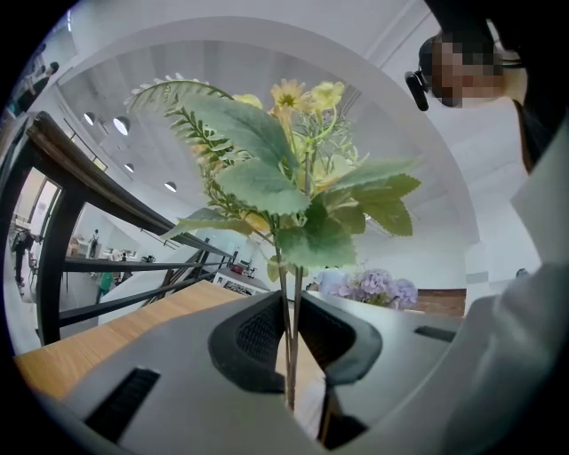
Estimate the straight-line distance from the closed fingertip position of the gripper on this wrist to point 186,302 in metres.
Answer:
0.543

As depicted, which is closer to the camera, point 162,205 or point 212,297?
point 212,297

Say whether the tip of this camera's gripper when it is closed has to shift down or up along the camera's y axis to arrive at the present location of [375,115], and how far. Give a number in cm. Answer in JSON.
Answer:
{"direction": "up", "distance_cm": 169.5}

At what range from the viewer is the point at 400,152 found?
168.5cm

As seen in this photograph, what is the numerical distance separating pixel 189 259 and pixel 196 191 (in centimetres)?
241.5

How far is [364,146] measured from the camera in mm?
1899

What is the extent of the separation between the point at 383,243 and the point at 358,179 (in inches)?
162.66

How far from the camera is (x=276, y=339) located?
0.297 feet

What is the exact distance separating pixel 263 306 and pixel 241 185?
0.079 m

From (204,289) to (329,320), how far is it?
2.728 ft

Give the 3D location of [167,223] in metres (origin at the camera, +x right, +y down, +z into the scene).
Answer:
(-0.525, -0.016, 0.487)

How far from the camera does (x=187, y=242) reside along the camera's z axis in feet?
2.499

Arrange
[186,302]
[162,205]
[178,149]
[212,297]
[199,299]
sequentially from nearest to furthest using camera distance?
[186,302], [199,299], [212,297], [178,149], [162,205]

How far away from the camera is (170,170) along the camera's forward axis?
11.437 feet

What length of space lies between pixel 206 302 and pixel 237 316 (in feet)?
2.020

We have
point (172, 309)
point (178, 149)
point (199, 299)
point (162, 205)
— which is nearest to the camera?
point (172, 309)

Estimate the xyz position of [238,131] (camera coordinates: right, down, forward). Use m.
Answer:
(-0.033, -0.067, 0.080)

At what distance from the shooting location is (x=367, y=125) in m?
1.577

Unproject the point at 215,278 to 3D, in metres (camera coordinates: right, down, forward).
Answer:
(-0.890, 0.663, 1.545)

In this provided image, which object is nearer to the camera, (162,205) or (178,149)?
(178,149)

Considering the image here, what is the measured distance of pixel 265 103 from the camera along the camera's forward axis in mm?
1695

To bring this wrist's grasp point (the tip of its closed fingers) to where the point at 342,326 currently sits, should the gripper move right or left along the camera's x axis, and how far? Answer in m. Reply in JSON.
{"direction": "right", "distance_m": 0.023}

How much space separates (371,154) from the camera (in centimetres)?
197.0

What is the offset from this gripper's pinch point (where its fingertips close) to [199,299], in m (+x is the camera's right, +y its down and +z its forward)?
(-0.389, 0.272, 0.385)

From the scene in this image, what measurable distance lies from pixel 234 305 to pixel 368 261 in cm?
424.5

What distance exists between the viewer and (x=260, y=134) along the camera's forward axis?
84 mm

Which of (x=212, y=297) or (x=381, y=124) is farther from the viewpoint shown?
(x=381, y=124)
